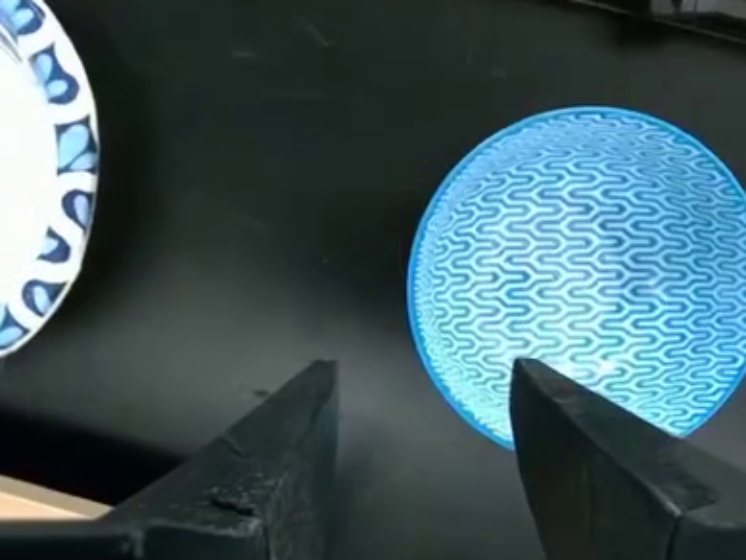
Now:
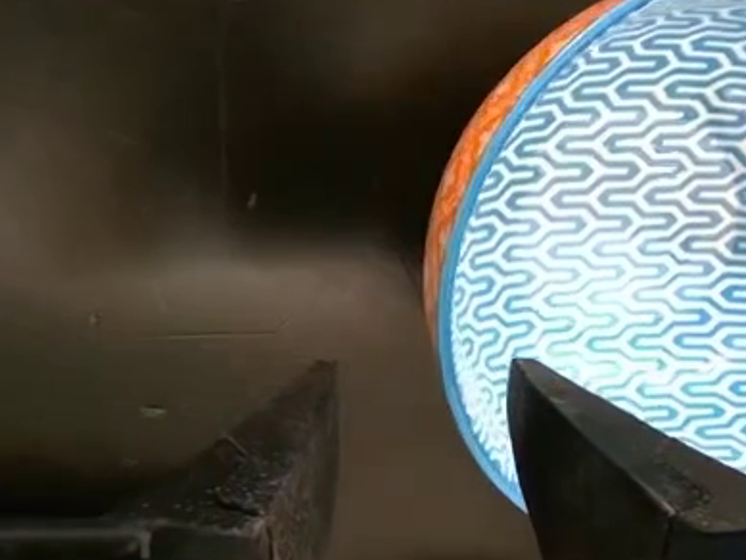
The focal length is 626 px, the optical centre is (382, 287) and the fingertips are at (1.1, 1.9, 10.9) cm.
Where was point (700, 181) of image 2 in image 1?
[602, 249]
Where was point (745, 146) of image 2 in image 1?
[628, 226]
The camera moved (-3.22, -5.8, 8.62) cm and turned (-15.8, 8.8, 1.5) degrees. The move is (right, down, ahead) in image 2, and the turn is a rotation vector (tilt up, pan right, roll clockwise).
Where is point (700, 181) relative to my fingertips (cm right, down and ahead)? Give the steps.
Match in image 1: (602, 249)
Lens distortion: small
Corrected for the turn = (602, 249) rotated by (15.8, -8.8, -1.5) degrees = (504, 69)
Shift in x = 504 − 700 = -196 px
Pixels from centre = 504 − 382 = 122 px
Depth = (focal length × move right − pixels from centre × move ahead) / shift = (626 × (-3.22) − 122 × 8.62) / (-196) = (-2015.72 − 1051.64) / (-196) = -3067.36 / (-196) = 15.6 cm
Right of the camera = (x − centre x) × depth / focal length = (700 − 382) × 15.6 / 626 = 7.9 cm
Down from the camera = (y − centre y) × depth / focal length = (181 − 287) × 15.6 / 626 = -2.6 cm
Offset = (right, down, depth) − fingertips = (7.9, -2.6, 15.6) − (1.1, 1.9, 10.9) = (6.8, -4.5, 4.7) cm
Between the fingers? no
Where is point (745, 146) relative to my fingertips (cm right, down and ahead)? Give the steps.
Match in image 1: (628, 226)
Lens distortion: small
Corrected for the turn = (628, 226) rotated by (15.8, -8.8, -1.5) degrees = (531, 44)
Shift in x = 531 − 745 = -214 px
Pixels from centre = 531 − 382 = 149 px
Depth = (focal length × move right − pixels from centre × move ahead) / shift = (626 × (-3.22) − 149 × 8.62) / (-214) = (-2015.72 − 1284.38) / (-214) = -3300.1 / (-214) = 15.4 cm
Right of the camera = (x − centre x) × depth / focal length = (745 − 382) × 15.4 / 626 = 8.9 cm
Down from the camera = (y − centre y) × depth / focal length = (146 − 287) × 15.4 / 626 = -3.5 cm
Offset = (right, down, depth) − fingertips = (8.9, -3.5, 15.4) − (1.1, 1.9, 10.9) = (7.8, -5.4, 4.5) cm
Between the fingers? no
